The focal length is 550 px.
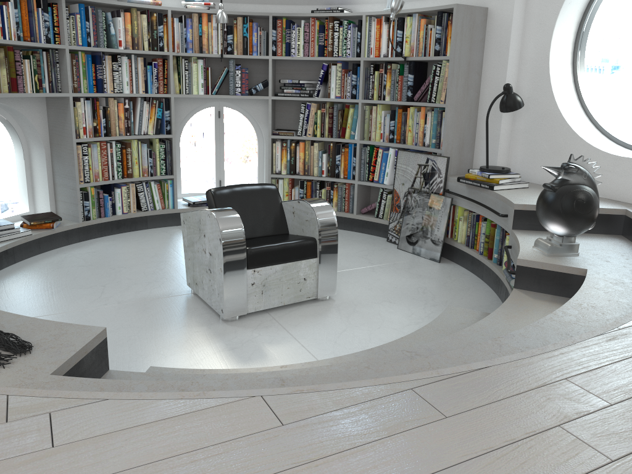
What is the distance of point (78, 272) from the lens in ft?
13.4

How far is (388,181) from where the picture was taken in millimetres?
5130

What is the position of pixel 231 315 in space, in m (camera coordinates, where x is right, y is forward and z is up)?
(-0.51, 3.28, -0.57)

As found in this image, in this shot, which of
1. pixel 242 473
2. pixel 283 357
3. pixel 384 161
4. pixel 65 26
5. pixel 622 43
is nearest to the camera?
pixel 242 473

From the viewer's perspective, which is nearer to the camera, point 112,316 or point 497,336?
point 497,336

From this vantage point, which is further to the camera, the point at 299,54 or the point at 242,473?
the point at 299,54

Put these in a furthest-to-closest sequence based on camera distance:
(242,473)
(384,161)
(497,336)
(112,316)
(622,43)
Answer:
(622,43) > (384,161) > (112,316) > (497,336) > (242,473)

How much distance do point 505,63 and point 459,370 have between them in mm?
3523

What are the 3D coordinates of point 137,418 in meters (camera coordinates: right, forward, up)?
(-0.39, 1.20, -0.43)

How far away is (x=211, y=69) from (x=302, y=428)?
488cm

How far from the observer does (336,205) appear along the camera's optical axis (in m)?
5.51

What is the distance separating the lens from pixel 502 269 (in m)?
3.87

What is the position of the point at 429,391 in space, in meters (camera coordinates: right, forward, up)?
(0.28, 1.33, -0.42)

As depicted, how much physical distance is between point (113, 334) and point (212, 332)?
0.55m

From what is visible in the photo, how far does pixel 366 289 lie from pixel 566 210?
1.49m

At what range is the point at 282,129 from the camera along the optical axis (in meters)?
5.56

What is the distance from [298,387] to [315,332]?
74.4 inches

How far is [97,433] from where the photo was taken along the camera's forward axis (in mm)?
1140

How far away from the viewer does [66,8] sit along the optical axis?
14.7 ft

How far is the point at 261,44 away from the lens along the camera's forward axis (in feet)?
17.2

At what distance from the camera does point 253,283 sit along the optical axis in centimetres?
333

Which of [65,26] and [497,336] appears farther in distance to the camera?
[65,26]

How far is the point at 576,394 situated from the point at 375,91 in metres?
4.06
